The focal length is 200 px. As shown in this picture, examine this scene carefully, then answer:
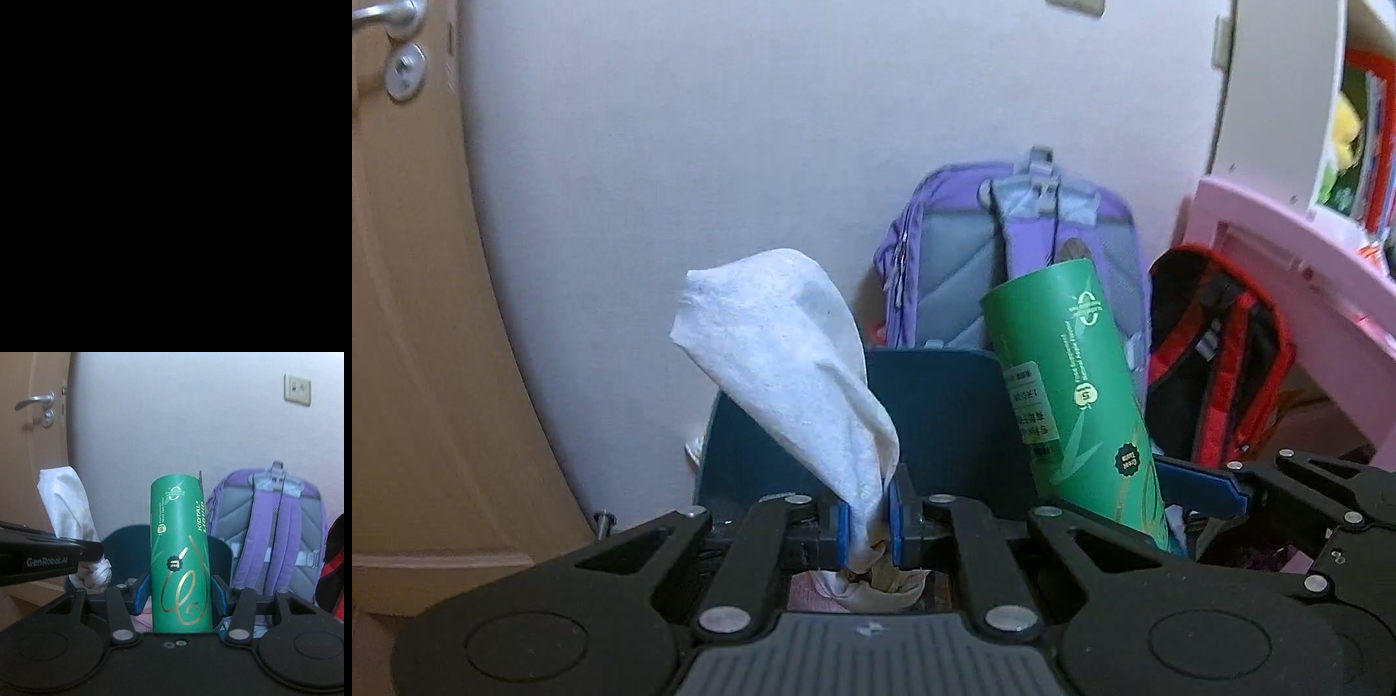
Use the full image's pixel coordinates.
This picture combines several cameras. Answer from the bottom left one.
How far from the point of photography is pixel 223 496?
1.584ft

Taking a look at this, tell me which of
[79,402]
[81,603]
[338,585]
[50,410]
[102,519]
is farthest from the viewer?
[102,519]

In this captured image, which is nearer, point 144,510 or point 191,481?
point 191,481

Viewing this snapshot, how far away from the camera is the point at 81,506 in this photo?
16.5cm

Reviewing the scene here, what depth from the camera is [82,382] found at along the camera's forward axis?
520 mm

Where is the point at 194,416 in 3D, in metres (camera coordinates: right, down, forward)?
(0.060, -0.310, 0.506)

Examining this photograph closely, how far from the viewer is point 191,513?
0.139m

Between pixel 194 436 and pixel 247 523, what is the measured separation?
290 millimetres

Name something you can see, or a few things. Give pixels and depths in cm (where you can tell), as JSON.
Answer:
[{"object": "wooden door", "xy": [22, 444]}, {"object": "tissue", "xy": [67, 505], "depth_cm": 15.2}, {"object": "purple backpack", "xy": [270, 532], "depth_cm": 41.9}, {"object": "green cardboard tube box", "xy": [178, 553], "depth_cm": 12.7}]

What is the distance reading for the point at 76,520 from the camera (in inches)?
6.16

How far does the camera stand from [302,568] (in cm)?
40.7

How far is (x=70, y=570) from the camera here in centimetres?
10.5

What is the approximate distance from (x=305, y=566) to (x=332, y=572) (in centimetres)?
12.7

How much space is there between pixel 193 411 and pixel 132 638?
1.893 feet

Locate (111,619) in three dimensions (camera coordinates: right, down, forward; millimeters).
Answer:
(-23, 35, 65)

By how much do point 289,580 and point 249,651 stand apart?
428 mm

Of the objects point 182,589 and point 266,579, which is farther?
point 266,579

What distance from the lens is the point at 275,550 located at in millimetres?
422
